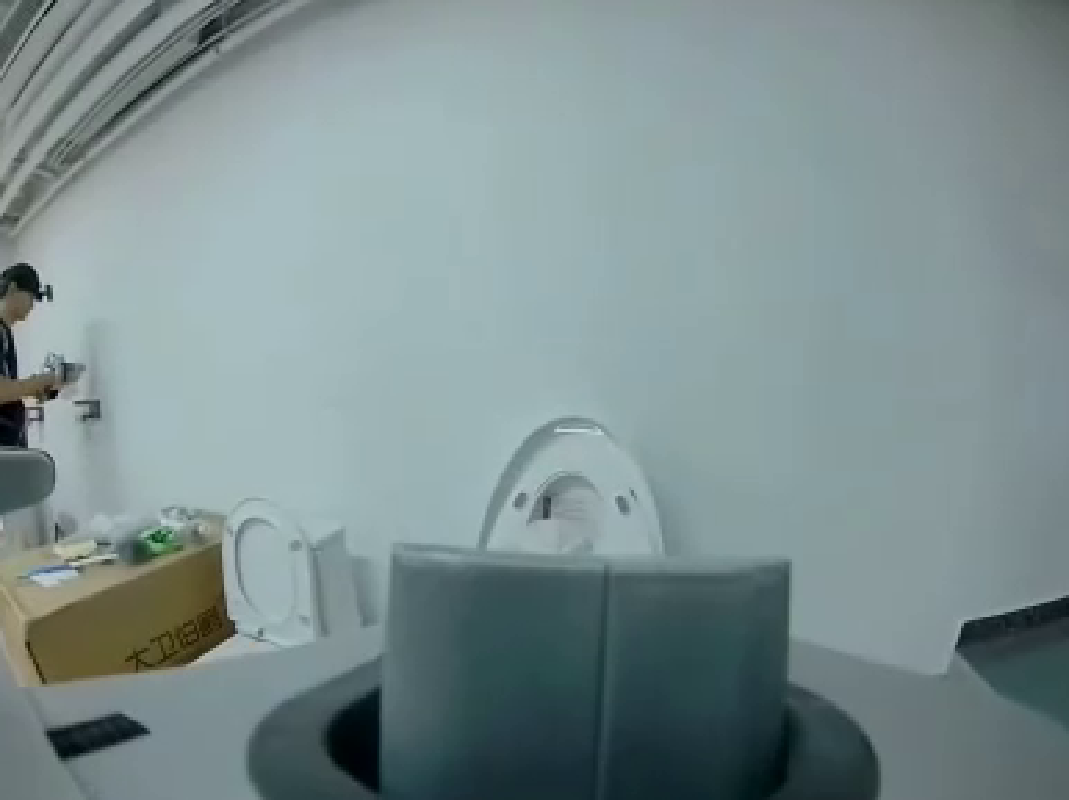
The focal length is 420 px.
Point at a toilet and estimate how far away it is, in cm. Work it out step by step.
Position in the image: (571, 494)
Edge pixels: (499, 483), (648, 489)
Apparent size = √((648 - 499)² + (489 - 483)²) = 149 px
True size ≈ 33.6 cm
Distance = focal length × true size / apparent size = 420 × 33.6 / 149 = 94.7 cm
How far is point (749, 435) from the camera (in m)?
0.945
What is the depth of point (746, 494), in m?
0.951
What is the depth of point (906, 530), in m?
0.890
